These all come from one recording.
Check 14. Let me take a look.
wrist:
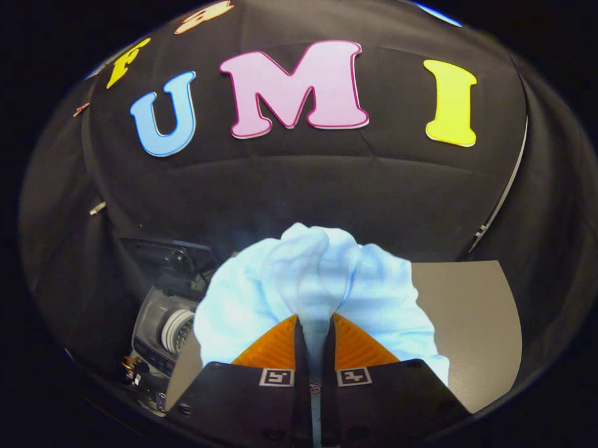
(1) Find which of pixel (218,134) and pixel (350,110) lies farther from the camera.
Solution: pixel (218,134)
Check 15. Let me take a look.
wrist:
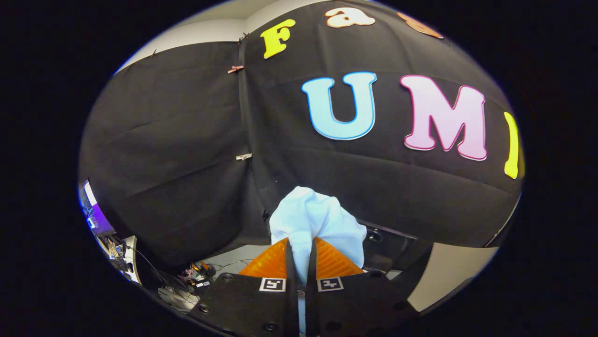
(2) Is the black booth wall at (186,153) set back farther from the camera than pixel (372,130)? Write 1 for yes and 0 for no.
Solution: 1
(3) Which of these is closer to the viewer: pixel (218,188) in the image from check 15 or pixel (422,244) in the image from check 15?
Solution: pixel (422,244) in the image from check 15
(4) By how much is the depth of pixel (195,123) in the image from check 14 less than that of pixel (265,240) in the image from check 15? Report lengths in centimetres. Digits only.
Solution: 72.7
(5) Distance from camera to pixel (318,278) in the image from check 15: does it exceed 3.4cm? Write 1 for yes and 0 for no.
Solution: 1
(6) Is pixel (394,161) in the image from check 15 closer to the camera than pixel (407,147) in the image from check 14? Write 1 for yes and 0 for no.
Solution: 0
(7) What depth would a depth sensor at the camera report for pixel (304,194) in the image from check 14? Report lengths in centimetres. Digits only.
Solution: 56.7
